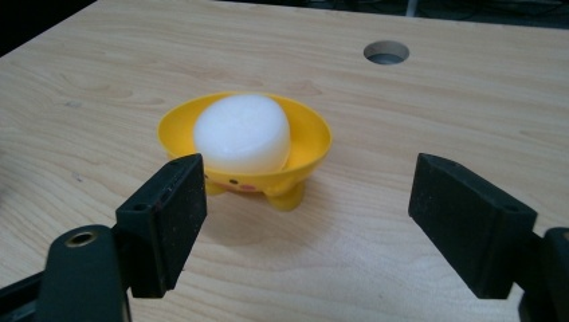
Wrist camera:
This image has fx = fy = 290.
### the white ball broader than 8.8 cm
no

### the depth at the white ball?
18.3 cm

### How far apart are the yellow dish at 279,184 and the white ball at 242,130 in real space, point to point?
4.1 cm

